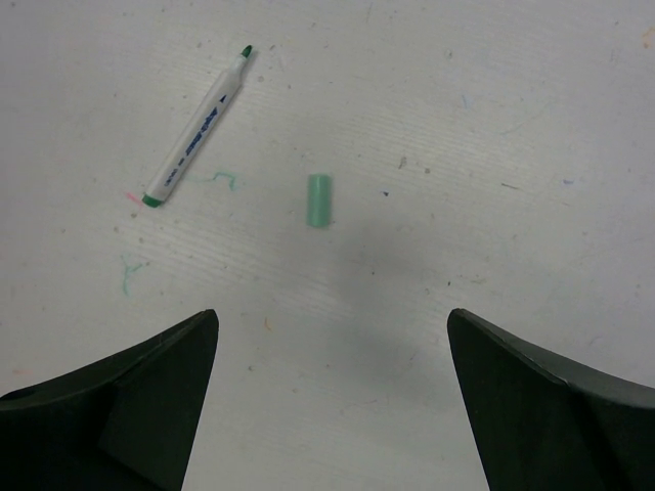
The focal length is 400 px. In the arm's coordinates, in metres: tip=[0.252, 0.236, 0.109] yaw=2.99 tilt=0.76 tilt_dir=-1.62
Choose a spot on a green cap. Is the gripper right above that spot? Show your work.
Green cap: pixel (319, 183)
Where the gripper would land: (349, 261)
Gap right in the picture ~ -0.017 m
Gap up in the picture ~ 0.047 m
Picture right, in the arm's axes = (cos(yaw), sin(yaw)) = (cos(2.99), sin(2.99)) = (-0.989, 0.151)
Picture up, in the arm's axes = (-sin(yaw), cos(yaw)) = (-0.151, -0.989)
Move = gap right * picture right + gap up * picture up = -0.017 * (-0.989, 0.151) + 0.047 * (-0.151, -0.989) = (0.010, -0.049) m
Target = tip + move = (0.252, 0.236) + (0.010, -0.049) = (0.262, 0.187) m
Length of the move = sqrt(0.010**2 + (-0.049)**2) = 0.050 m
Lined up (within 0.02 m)? 0.050 >= 0.02, so no
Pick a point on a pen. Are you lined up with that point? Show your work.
Pen: pixel (223, 89)
Where the gripper would land: (349, 261)
Gap right in the picture ~ -0.072 m
Gap up in the picture ~ 0.100 m
Picture right, in the arm's axes = (cos(yaw), sin(yaw)) = (cos(2.99), sin(2.99)) = (-0.989, 0.151)
Picture up, in the arm's axes = (-sin(yaw), cos(yaw)) = (-0.151, -0.989)
Move = gap right * picture right + gap up * picture up = -0.072 * (-0.989, 0.151) + 0.100 * (-0.151, -0.989) = (0.056, -0.110) m
Target = tip + move = (0.252, 0.236) + (0.056, -0.110) = (0.308, 0.126) m
Length of the move = sqrt(0.056**2 + (-0.110)**2) = 0.123 m
Lined up (within 0.02 m)? 0.123 >= 0.02, so no
